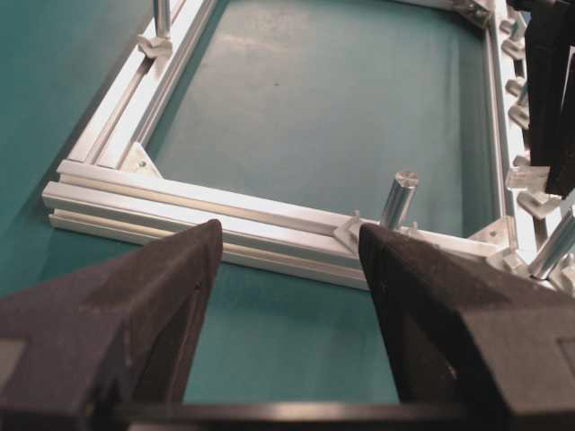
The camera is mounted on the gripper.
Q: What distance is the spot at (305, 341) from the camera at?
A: About 31.1 centimeters
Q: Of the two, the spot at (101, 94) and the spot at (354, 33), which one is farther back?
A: The spot at (354, 33)
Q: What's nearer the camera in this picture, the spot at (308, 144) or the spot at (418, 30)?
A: The spot at (308, 144)
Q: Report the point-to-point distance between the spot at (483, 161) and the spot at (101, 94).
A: About 28.5 centimeters
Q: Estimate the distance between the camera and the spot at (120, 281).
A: About 9.3 centimeters
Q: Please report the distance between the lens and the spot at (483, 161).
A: About 41.7 centimeters
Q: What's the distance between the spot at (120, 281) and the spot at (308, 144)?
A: About 32.7 centimeters
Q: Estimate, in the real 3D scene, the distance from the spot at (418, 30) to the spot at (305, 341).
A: About 33.6 centimeters
